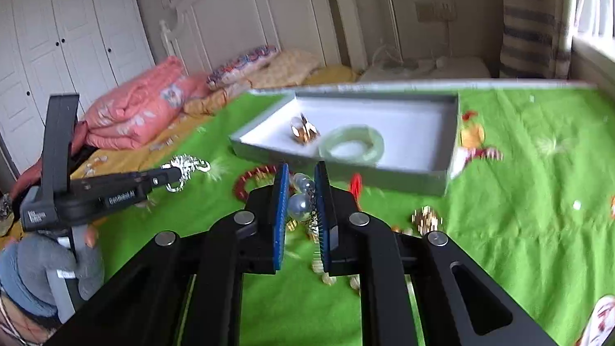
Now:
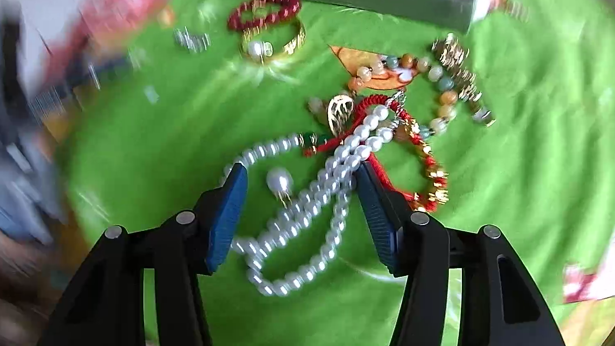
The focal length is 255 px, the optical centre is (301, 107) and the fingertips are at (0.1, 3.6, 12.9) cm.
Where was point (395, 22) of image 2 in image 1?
[381, 195]
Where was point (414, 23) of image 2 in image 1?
[397, 193]
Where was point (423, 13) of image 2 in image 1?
[405, 187]
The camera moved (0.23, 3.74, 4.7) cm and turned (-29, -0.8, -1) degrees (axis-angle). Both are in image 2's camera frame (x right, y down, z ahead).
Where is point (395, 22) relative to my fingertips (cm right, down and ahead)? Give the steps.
Same point in image 1: (381, 195)
Lens distortion: too large to triangulate
Depth by eye ~ 19.3 cm
Right of the camera ~ 7.8 cm
Down from the camera ~ -7.1 cm
Offset = (right, down, depth) - fingertips = (7.8, -7.1, 19.3) - (0.1, 3.6, 12.9) = (7.7, -10.7, 6.4) cm
Is that point where the fingertips would close? no
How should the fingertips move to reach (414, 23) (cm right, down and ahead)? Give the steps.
Same point in image 1: (397, 193)
Lens distortion: too large to triangulate
Depth by eye ~ 18.7 cm
Right of the camera ~ 9.4 cm
Down from the camera ~ -7.0 cm
Offset = (right, down, depth) - fingertips = (9.4, -7.0, 18.7) - (0.1, 3.6, 12.9) = (9.3, -10.6, 5.8) cm
Is that point where the fingertips would close? no
